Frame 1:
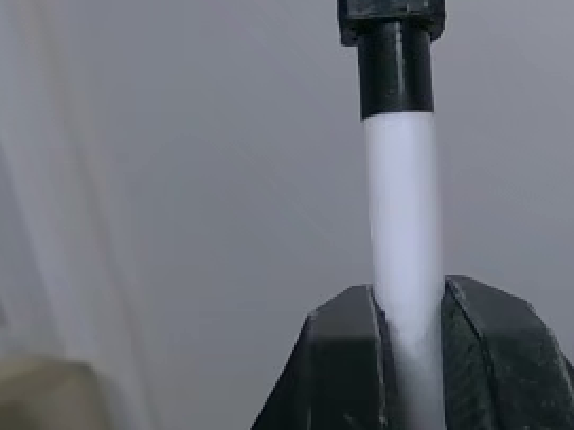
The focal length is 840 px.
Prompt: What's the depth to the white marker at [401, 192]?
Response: Its depth is about 3.8in.

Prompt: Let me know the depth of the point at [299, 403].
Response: Close to 2.9in.

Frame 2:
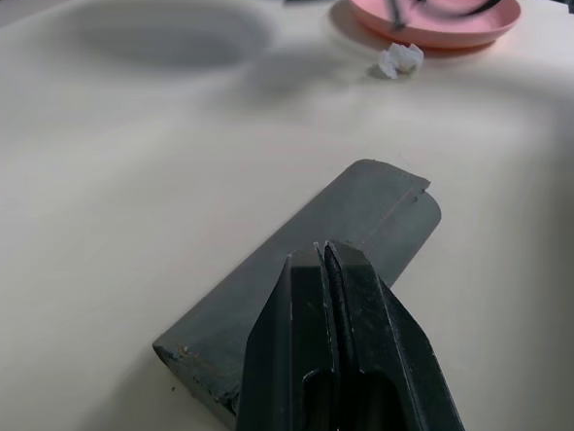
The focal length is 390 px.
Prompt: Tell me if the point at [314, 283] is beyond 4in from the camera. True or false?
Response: False.

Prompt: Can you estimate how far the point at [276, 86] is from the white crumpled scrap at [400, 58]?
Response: My estimate is 4.6in.

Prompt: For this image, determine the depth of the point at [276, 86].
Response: The depth is 13.1in.

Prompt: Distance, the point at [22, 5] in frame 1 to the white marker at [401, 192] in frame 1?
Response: My estimate is 47.6in.

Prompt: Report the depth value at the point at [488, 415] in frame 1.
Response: The point at [488, 415] in frame 1 sits about 2.7in away.

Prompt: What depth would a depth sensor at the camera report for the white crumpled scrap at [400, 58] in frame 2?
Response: Somewhere near 13.6in.

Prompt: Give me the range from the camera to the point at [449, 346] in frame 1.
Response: About 3.4in from the camera.

